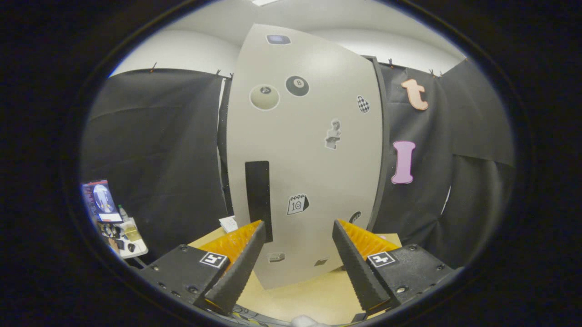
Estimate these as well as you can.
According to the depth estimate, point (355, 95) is 10.9in from the camera.
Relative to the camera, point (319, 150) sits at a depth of 10.1in.
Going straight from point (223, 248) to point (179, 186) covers 46.6in.
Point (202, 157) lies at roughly 40.2in from the camera.
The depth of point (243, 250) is 3.8in.
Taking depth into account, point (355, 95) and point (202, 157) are 45.5in apart.
